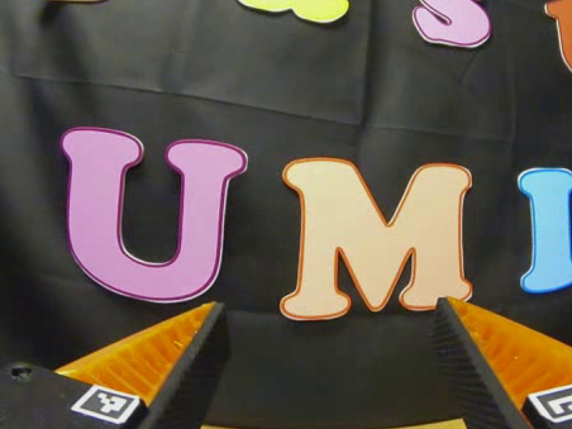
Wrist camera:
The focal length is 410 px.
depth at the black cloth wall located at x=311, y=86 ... 0.651 metres
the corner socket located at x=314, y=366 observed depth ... not in the image
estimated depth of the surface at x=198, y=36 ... 0.635 metres
